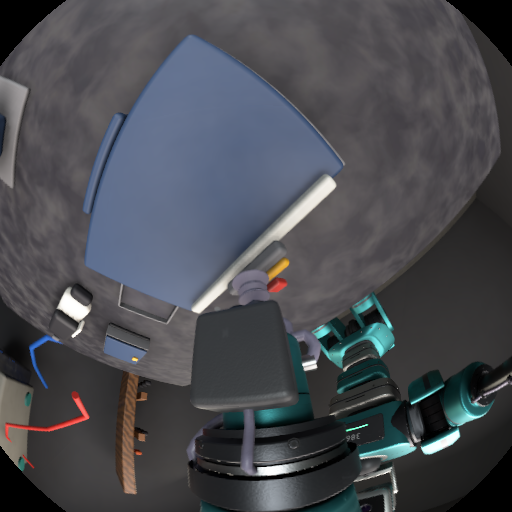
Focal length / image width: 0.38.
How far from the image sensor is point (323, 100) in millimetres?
111

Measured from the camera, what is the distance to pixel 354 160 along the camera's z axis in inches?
5.76

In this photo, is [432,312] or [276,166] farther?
[432,312]

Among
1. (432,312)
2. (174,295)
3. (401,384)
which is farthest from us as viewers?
(432,312)

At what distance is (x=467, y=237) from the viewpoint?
40.86 inches

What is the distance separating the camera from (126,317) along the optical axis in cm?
26.9

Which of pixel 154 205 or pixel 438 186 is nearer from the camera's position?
pixel 154 205

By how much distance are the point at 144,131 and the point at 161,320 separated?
263 millimetres

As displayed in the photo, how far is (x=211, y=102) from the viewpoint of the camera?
6.6 centimetres

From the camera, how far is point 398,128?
122 mm

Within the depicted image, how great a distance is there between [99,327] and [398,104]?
58.3 cm

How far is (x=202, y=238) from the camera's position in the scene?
118 mm

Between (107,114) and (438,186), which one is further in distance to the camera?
(438,186)

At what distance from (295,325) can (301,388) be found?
27.8cm

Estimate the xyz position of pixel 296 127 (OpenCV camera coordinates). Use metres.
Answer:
(0.020, -0.064, 0.080)

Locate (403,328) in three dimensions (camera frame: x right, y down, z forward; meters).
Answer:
(1.365, 0.671, 1.320)

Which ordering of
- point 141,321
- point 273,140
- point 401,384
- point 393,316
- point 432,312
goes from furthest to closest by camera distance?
1. point 393,316
2. point 432,312
3. point 401,384
4. point 141,321
5. point 273,140

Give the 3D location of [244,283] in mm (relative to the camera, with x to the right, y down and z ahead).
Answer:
(-7, 17, 118)

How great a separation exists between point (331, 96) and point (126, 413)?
138.9 centimetres

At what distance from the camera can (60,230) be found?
14.8 cm

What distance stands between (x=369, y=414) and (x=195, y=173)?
1.645ft

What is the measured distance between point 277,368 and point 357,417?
17.94 inches

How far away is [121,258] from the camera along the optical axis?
0.117 metres
